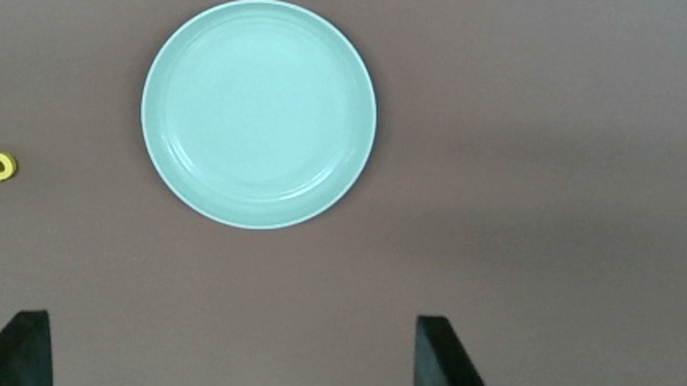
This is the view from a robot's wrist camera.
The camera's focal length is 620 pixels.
> The blue plate seen at <260, 96> — how far ahead of the fingertips along the approach axis? In cm, please. Use a full sentence.
The gripper's remaining advance to be level with the blue plate seen at <260, 96> is 38.4 centimetres.
> If the jaws kept going straight ahead, would they pass within 3.5 centimetres of the blue plate seen at <260, 96>? Yes or no?
Yes
